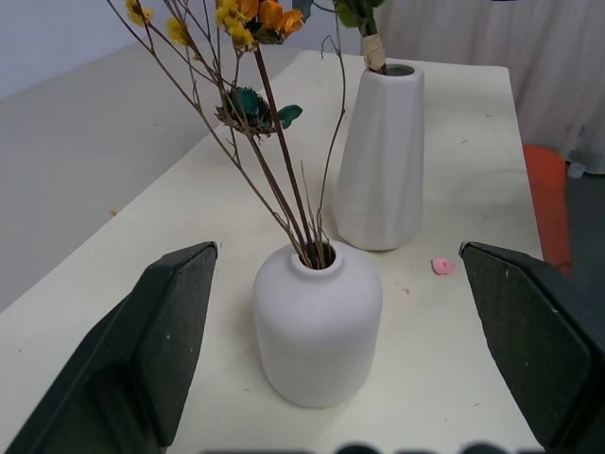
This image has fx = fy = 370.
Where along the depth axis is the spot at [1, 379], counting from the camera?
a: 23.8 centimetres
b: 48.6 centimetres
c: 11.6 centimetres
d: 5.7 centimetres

a: 23.8 centimetres

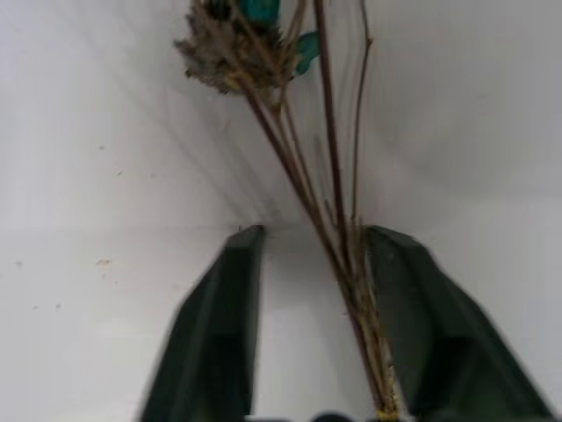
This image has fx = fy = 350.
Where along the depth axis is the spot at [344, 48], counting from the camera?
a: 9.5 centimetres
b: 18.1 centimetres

a: 9.5 centimetres

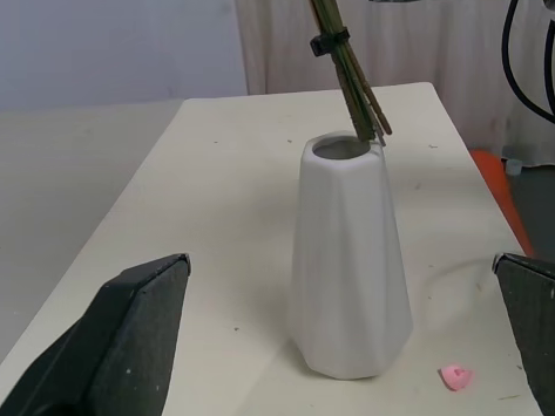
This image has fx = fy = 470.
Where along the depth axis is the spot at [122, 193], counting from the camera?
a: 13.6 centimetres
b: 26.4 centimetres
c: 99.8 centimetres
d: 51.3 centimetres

d: 51.3 centimetres

